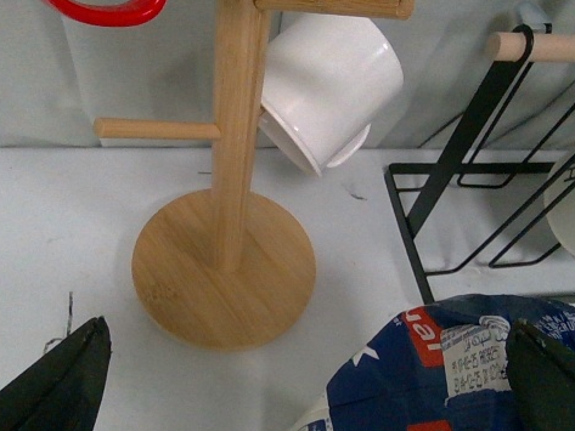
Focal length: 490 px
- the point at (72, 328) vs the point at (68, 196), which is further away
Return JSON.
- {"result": "point at (68, 196)"}
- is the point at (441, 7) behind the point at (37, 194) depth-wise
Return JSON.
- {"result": false}
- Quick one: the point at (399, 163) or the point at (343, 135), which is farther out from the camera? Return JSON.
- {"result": "point at (399, 163)"}
